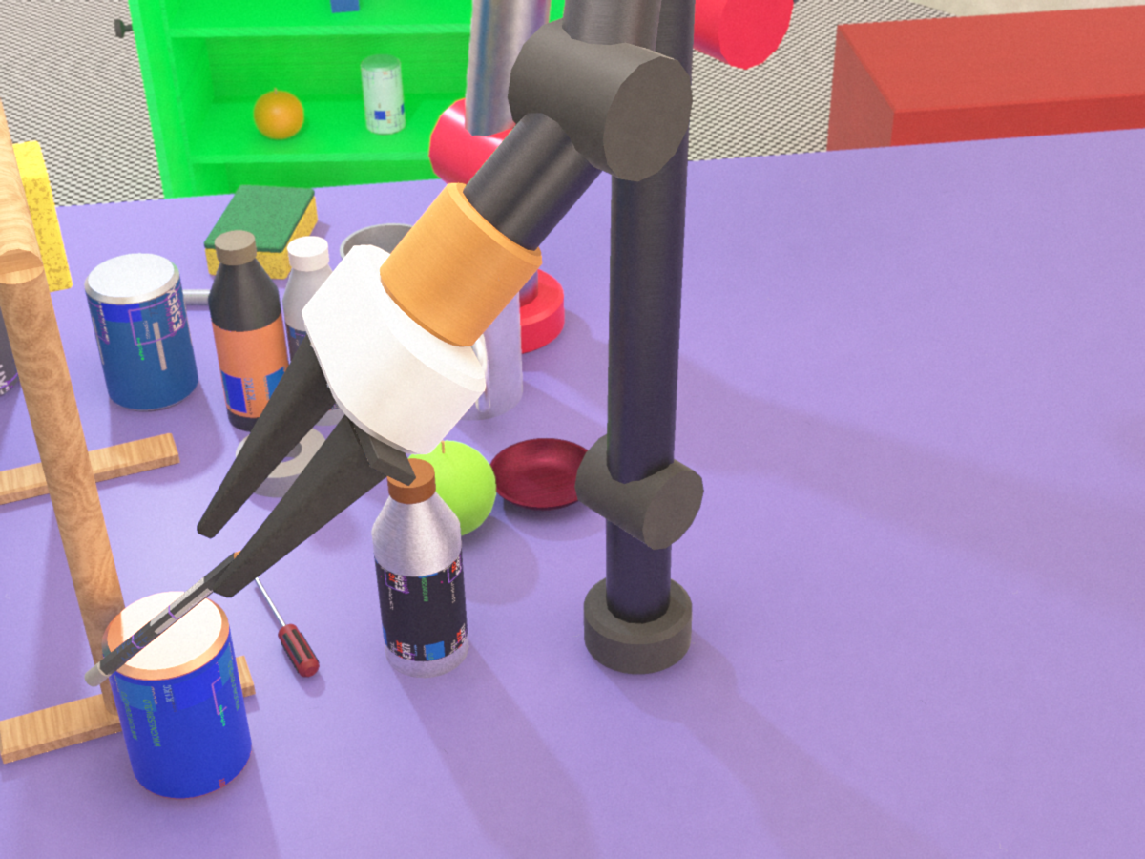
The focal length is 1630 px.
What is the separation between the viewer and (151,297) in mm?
1267

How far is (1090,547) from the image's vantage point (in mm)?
1174

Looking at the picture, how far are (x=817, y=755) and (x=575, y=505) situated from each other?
29.2 centimetres

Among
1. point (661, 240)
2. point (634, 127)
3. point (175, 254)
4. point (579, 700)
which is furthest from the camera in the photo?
point (175, 254)

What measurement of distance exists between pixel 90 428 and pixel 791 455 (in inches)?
22.06

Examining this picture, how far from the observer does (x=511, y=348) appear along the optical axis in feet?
4.238

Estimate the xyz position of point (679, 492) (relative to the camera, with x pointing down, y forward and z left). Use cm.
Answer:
(3.9, 100.4, -6.6)

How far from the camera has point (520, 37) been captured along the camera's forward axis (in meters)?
1.248

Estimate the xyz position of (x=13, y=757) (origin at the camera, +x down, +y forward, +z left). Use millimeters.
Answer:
(205, 1020, 350)

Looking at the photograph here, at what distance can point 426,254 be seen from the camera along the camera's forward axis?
2.349 ft

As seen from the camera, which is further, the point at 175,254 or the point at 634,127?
the point at 175,254

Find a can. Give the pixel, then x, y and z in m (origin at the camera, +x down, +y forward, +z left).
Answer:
[142, 331], at (-0.077, 1.278, 0.337)

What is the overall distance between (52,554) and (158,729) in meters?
0.280

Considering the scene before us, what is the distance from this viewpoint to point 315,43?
2.873m

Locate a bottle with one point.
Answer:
(246, 329)

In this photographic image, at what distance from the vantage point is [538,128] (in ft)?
2.308

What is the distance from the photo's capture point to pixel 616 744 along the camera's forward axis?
1.027 meters

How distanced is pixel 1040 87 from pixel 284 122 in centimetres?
129.2

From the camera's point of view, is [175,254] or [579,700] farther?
[175,254]
